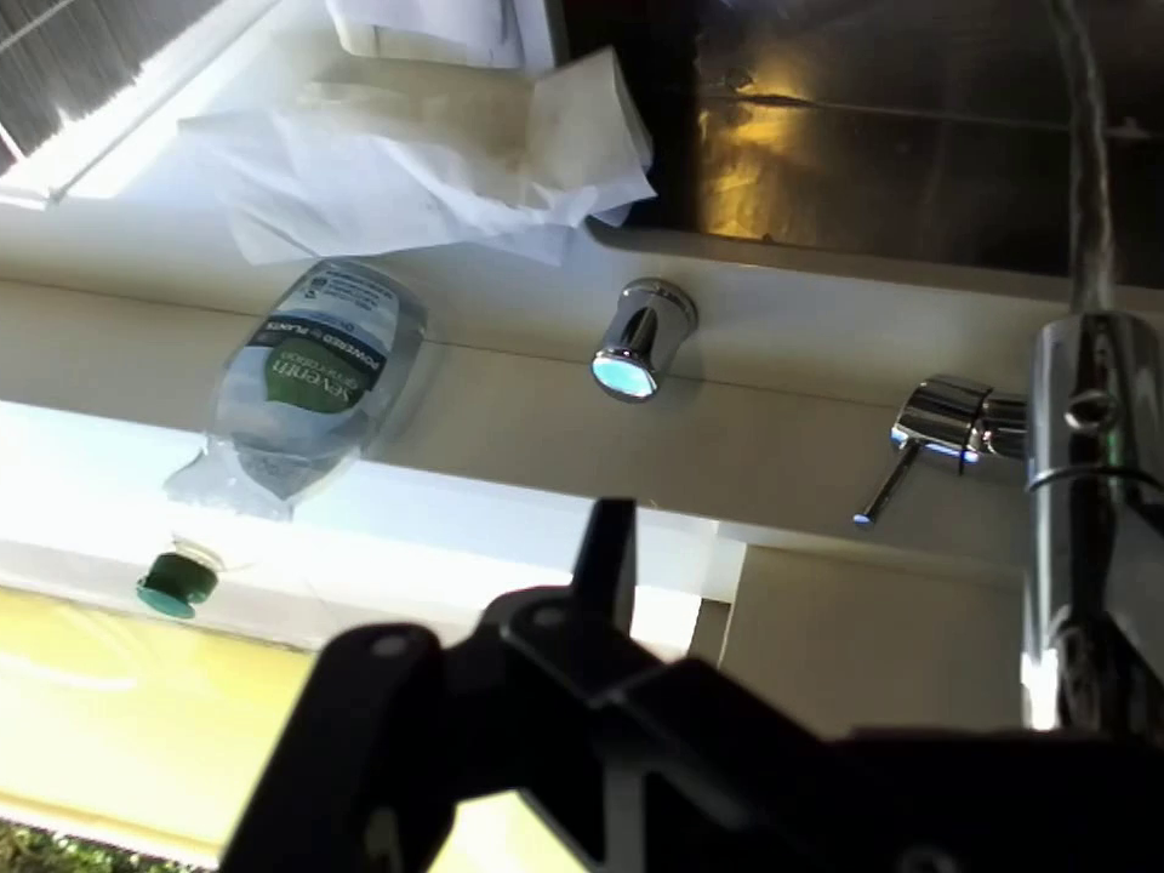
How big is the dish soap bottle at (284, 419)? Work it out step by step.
Physical size ≈ 22.3 cm
Edges: (138, 593), (399, 284)
Apparent size = √((399 − 138)² + (593 − 284)²) = 404 px
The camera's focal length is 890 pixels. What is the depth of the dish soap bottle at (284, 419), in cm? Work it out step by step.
Depth = focal length × physical size / apparent size = 890 × 22.3 / 404 = 49.1 cm
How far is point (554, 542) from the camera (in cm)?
56.0
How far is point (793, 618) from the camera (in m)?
0.487
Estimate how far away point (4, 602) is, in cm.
116.4
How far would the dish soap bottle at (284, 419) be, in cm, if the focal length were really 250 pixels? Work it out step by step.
Depth = focal length × physical size / apparent size = 250 × 22.3 / 404 = 13.8 cm
